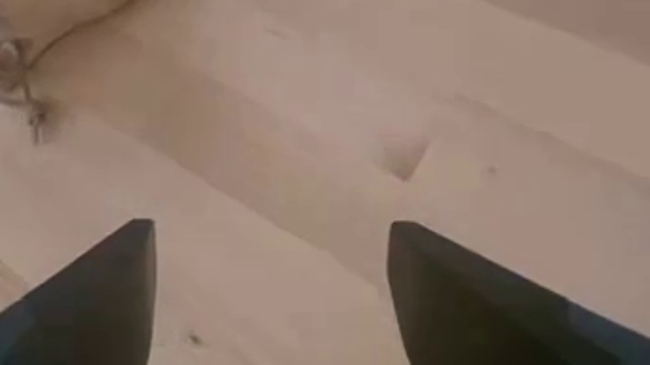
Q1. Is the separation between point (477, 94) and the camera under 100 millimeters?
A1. No

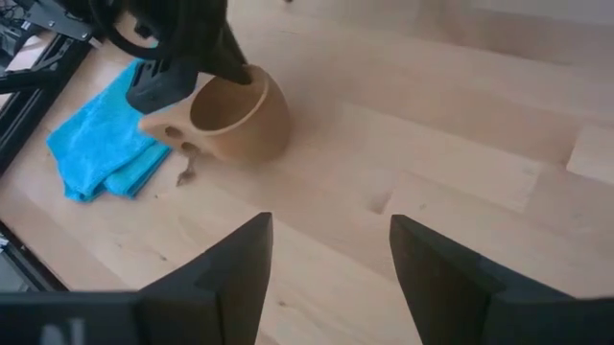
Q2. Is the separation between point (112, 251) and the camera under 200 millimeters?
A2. No

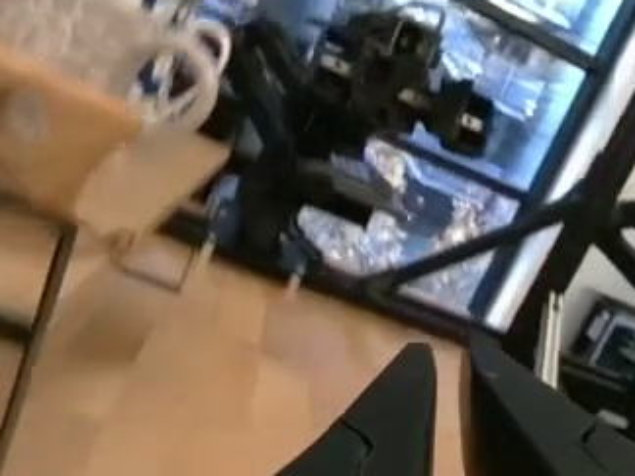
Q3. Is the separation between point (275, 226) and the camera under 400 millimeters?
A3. No

